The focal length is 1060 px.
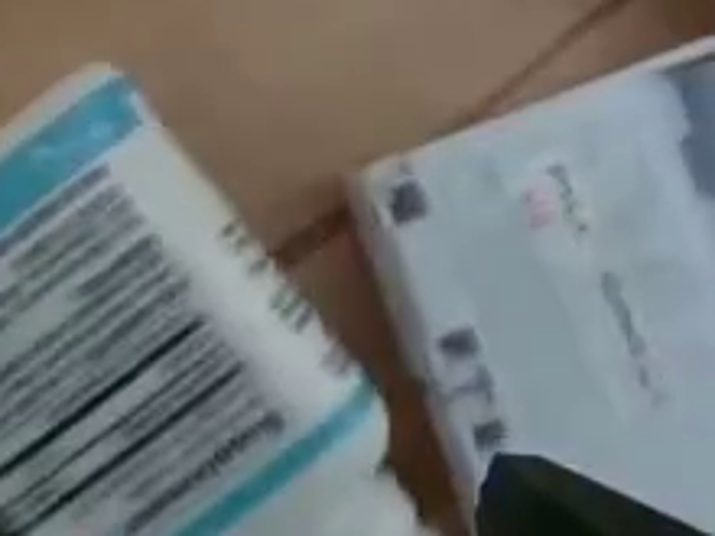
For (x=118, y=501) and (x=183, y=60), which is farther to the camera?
(x=183, y=60)

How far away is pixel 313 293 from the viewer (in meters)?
0.168

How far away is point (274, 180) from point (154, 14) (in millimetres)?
32

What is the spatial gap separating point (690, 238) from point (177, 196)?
0.227ft

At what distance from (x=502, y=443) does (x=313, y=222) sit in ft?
0.147

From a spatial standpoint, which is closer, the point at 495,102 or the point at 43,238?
the point at 43,238

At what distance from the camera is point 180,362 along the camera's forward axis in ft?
0.419

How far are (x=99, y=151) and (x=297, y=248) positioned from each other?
0.048 metres

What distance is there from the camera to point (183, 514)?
12.9cm

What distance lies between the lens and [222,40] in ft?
0.536

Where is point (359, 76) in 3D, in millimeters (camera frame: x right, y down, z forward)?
(-1, -30, 168)

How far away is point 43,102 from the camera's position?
0.125 metres

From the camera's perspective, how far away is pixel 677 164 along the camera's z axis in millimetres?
151

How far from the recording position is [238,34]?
0.164 meters

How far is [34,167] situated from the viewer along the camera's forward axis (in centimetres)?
12.3

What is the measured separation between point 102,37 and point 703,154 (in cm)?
8.6

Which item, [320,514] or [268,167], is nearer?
[320,514]

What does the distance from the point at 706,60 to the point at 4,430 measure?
10.8cm

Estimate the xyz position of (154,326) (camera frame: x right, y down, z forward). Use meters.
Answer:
(-0.025, 0.007, 0.127)

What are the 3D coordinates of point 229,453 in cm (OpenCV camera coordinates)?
(-1.6, 2.3, 12.9)

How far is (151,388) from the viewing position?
12.7 cm
